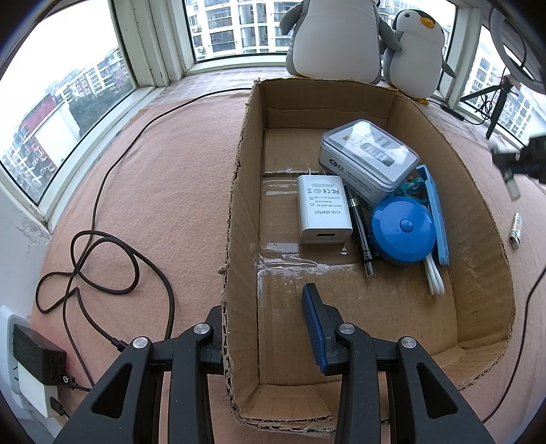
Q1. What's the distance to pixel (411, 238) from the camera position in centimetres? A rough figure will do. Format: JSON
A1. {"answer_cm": 12}

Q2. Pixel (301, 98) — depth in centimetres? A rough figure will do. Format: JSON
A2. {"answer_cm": 19}

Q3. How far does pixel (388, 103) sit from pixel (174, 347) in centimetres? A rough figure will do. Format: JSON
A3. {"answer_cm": 28}

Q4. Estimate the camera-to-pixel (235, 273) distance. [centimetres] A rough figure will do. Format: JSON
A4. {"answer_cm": 9}

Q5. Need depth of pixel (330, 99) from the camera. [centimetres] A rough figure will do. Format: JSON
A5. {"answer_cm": 19}

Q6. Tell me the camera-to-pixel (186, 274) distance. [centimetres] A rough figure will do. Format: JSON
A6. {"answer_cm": 15}

